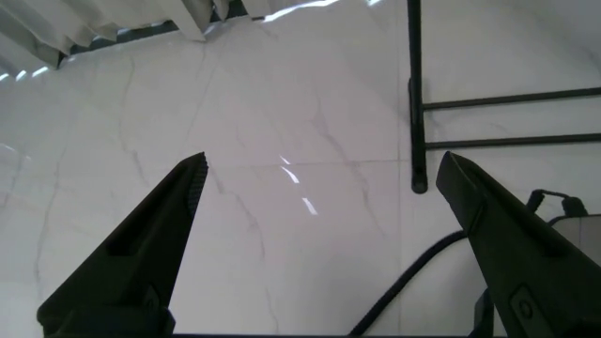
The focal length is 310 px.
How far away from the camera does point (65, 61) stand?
1886 millimetres

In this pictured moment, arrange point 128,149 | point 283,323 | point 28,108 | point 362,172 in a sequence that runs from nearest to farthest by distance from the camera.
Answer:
point 283,323, point 362,172, point 128,149, point 28,108

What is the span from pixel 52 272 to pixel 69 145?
631 mm

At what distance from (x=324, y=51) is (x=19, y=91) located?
1.962m

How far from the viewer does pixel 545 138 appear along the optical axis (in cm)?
77.2

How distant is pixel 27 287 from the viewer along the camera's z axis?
42.47 inches

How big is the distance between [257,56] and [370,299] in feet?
3.454

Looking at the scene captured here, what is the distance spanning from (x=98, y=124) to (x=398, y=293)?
1485 millimetres

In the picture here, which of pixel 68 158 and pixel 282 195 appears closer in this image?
pixel 282 195

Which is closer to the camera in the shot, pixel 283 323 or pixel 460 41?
pixel 283 323

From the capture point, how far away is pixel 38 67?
1917 mm

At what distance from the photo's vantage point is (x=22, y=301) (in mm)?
1055

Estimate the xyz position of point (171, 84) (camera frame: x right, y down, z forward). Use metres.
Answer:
(-0.586, -0.398, 1.420)

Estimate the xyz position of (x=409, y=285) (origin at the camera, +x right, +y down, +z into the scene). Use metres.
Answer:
(0.262, 0.271, 0.712)

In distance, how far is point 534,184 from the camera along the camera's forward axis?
0.733 m

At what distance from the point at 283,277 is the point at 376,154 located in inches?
17.33

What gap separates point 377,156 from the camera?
0.908m

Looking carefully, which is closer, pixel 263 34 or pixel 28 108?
pixel 263 34

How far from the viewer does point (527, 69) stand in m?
0.893

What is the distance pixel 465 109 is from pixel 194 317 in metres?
0.971

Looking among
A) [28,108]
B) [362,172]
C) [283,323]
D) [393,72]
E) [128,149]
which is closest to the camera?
[283,323]

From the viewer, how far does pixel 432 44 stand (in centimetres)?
105.3

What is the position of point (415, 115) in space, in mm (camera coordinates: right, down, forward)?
(320, -149, 831)
